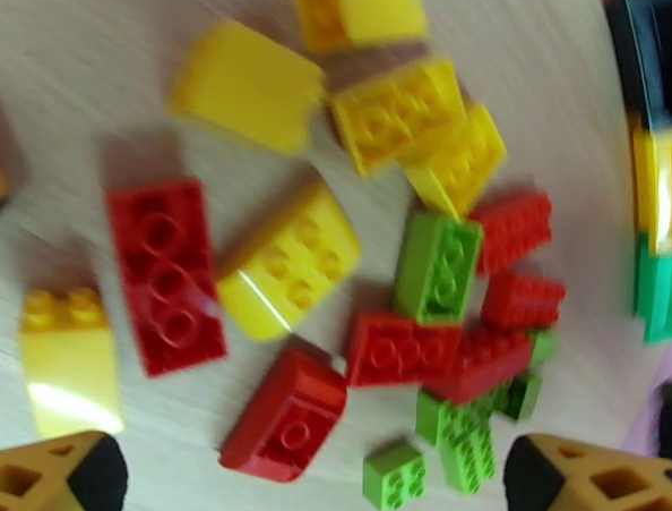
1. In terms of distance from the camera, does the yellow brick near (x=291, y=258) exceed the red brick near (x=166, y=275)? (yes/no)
yes
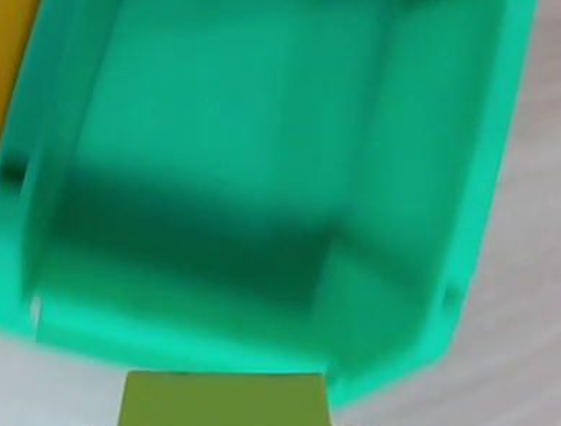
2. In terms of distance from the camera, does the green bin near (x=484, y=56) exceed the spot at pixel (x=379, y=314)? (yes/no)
no
